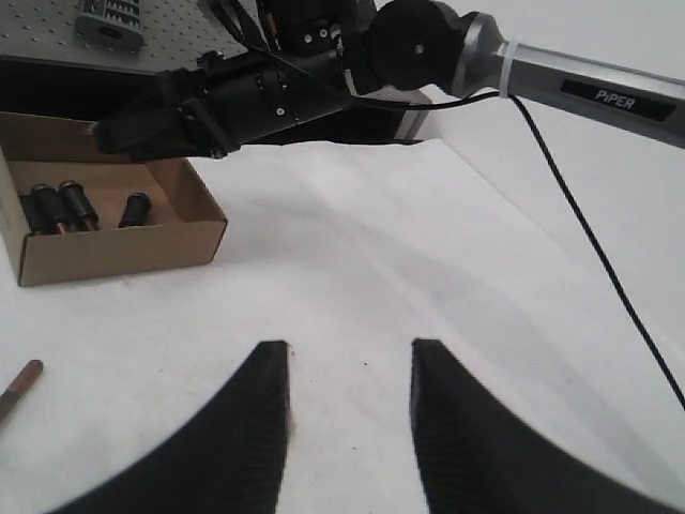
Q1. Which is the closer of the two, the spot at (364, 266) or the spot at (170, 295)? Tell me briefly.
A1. The spot at (170, 295).

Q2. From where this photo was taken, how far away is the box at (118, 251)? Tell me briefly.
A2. 15.6 in, roughly.

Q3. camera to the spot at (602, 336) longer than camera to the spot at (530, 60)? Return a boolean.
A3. True

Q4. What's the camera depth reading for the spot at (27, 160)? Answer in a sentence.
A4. The spot at (27, 160) sits about 18.5 in away.

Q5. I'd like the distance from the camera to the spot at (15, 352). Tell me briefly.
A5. Maybe 13.2 in.

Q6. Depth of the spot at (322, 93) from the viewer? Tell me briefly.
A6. Depth: 15.2 in.

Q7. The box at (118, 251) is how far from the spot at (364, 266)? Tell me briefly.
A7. 10.2 in

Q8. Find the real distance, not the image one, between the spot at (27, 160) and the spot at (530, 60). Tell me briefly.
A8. About 16.6 in, straight-line.

